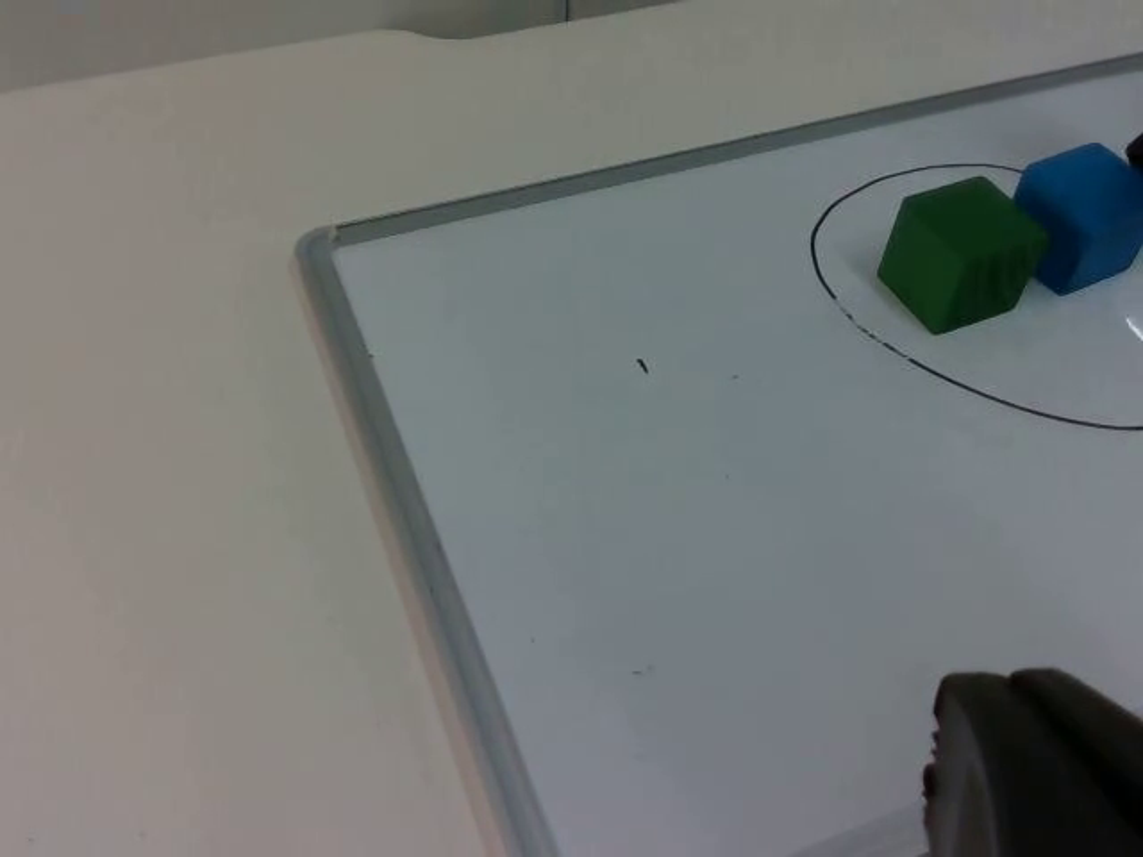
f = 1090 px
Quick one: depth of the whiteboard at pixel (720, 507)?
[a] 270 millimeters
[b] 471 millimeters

b

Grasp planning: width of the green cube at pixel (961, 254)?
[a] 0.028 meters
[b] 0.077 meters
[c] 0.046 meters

b

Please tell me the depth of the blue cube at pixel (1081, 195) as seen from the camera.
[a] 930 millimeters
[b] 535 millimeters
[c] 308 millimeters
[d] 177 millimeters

b

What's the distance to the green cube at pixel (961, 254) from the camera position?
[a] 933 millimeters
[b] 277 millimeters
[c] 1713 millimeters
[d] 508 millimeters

d

